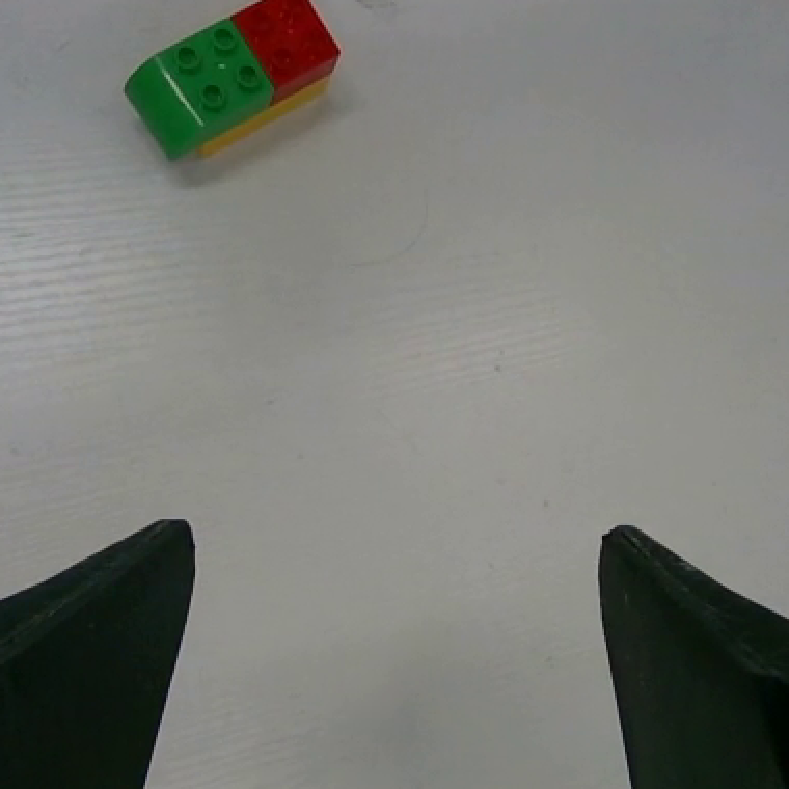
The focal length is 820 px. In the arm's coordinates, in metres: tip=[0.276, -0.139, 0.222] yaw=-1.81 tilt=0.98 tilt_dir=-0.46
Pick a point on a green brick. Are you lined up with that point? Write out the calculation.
Green brick: at (204, 84)
Spot straight below the gripper: (255, 516)
Gap right in the image ≈ -0.027 m
Gap up in the image ≈ 0.161 m
Image right, in the arm's axes = (cos(yaw), sin(yaw)) = (cos(-1.81), sin(-1.81)) = (-0.237, -0.972)
Image up, in the arm's axes = (-sin(yaw), cos(yaw)) = (0.972, -0.237)
Move = gap right × image right + gap up × image up = -0.027 × (-0.237, -0.972) + 0.161 × (0.972, -0.237) = (0.163, -0.012) m
Target = tip + move = (0.276, -0.139) + (0.163, -0.012) = (0.439, -0.151) m
Distance to move = √(0.163² + (-0.012)²) = 0.163 m
Lined up (within 0.02 m)? 0.163 ≥ 0.02, so no
